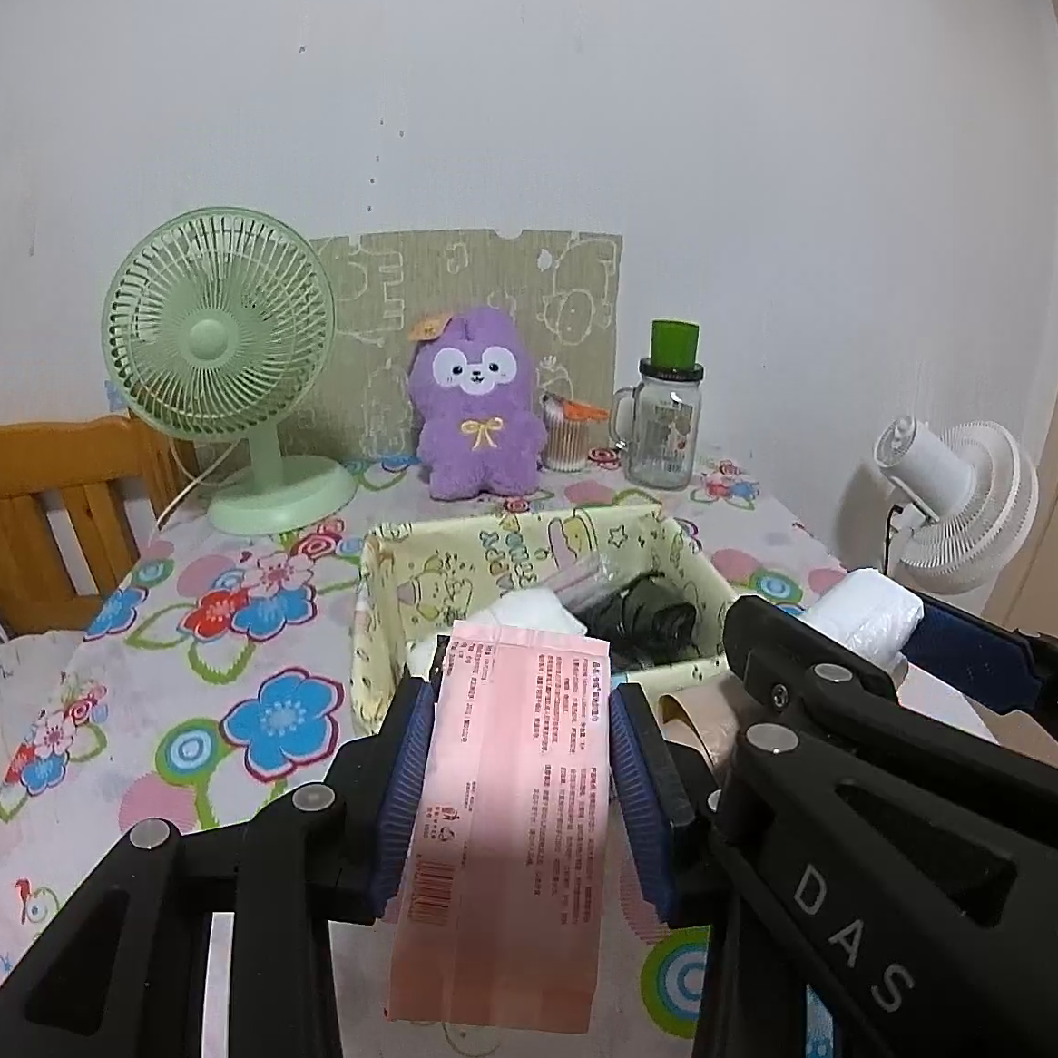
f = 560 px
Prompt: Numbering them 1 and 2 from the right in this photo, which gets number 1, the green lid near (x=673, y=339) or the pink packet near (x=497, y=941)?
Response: The green lid

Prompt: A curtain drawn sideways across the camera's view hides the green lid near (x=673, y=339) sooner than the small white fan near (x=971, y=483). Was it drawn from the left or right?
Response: Left

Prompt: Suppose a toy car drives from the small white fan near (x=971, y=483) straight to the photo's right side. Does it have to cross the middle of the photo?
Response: No

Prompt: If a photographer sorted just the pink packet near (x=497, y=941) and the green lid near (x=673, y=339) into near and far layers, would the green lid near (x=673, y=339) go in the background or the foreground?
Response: The background

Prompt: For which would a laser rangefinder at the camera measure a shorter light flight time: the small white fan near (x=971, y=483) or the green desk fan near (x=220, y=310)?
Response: The green desk fan

